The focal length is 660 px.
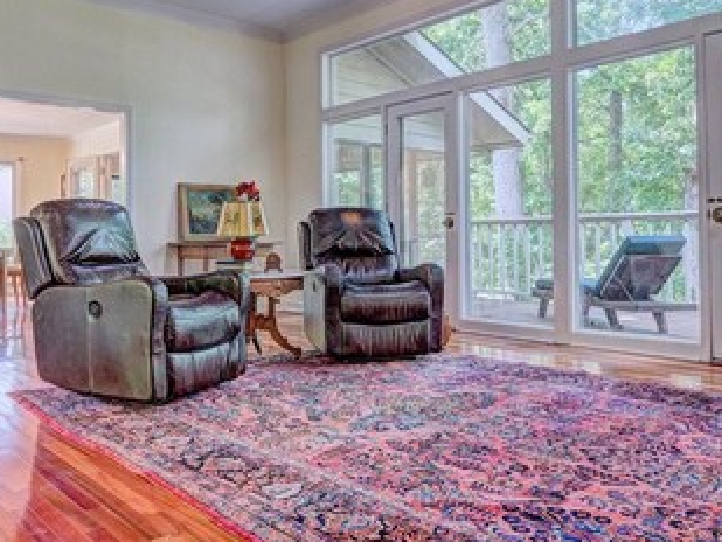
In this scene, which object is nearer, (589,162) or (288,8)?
(589,162)

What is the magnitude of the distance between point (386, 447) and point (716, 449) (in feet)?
3.84

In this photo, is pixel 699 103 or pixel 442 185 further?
pixel 442 185

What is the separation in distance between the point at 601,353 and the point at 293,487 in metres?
2.92

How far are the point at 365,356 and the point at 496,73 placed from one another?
253 centimetres

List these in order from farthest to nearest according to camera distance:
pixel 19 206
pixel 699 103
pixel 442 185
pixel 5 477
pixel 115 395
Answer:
pixel 19 206 > pixel 442 185 > pixel 699 103 > pixel 115 395 > pixel 5 477

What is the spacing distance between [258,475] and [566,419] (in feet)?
4.40

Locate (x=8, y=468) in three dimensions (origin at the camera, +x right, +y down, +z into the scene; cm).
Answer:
(-120, 66, 224)

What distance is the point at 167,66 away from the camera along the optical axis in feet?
20.1

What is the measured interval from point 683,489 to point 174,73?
556 cm

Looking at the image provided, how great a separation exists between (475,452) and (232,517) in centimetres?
93

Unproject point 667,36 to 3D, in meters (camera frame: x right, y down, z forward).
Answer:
(1.95, -1.51, 4.20)

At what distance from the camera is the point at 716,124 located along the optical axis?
4032mm

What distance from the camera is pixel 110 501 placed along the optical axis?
1985 millimetres

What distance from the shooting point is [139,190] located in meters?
5.98

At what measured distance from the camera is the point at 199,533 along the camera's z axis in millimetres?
1782

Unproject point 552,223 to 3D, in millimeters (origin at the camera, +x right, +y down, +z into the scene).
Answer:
(1388, -361, 4851)

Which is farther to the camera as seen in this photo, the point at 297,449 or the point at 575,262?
the point at 575,262

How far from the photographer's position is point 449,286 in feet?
18.3

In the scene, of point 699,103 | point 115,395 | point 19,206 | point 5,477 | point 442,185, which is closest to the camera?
point 5,477

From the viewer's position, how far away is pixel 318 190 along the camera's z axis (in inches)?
263

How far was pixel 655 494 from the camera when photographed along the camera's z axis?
2053 millimetres

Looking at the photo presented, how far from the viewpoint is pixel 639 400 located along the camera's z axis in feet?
10.3
